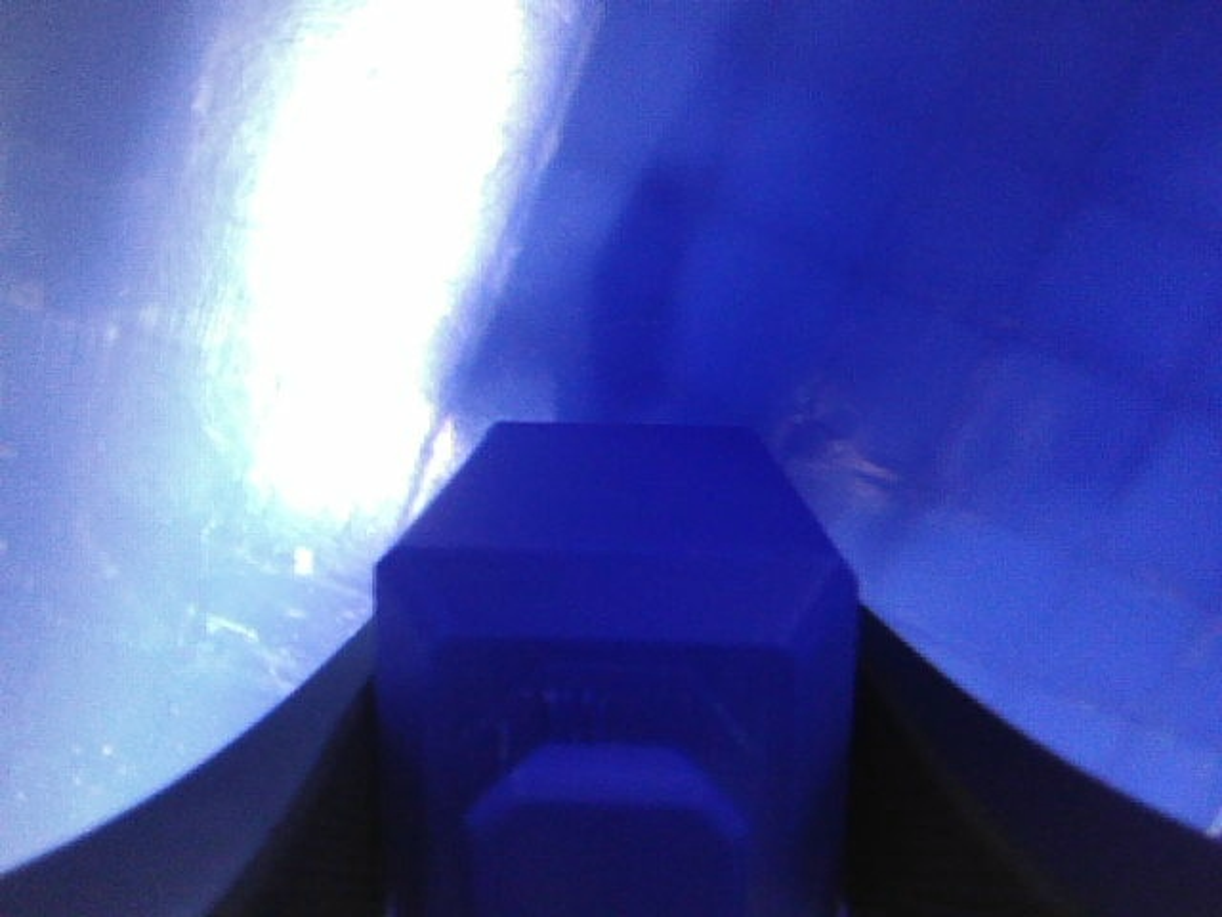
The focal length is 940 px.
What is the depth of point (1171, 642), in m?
0.194
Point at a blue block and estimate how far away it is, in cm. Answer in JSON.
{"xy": [617, 612], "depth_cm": 8.0}
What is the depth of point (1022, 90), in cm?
17.2
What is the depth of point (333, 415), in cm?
19.0
